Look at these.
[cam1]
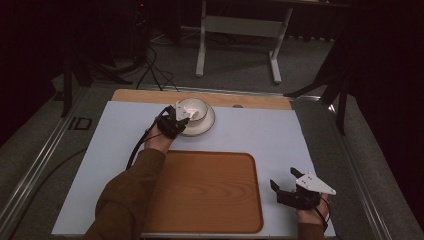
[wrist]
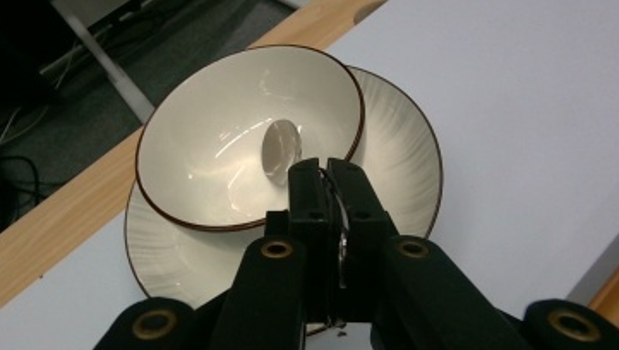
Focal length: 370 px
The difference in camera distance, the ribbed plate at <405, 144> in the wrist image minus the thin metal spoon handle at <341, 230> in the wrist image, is 127 millimetres.
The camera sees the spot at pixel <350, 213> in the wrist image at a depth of 83 millimetres.
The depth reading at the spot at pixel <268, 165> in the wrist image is 209 millimetres.
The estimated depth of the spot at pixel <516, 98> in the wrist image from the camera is 238 millimetres.
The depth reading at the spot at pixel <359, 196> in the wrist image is 92 millimetres.
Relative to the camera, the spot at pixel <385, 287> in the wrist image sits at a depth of 76 millimetres.
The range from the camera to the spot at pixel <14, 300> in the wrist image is 236 millimetres.
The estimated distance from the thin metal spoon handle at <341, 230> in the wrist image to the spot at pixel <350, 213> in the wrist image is 4 millimetres.
